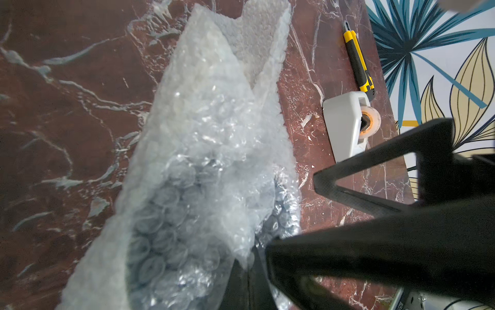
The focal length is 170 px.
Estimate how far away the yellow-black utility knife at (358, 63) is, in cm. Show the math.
True span: about 16.1 cm
Edges: (344, 24), (371, 100)
Span in the image = sqrt((371 - 344)^2 + (100 - 24)^2) = 81 px
Depth = focal length * true span / span in the image = 170 * 16.1 / 81 = 33.8 cm
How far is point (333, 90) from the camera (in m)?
0.32
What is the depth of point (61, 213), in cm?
11.8
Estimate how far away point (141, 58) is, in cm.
15.5
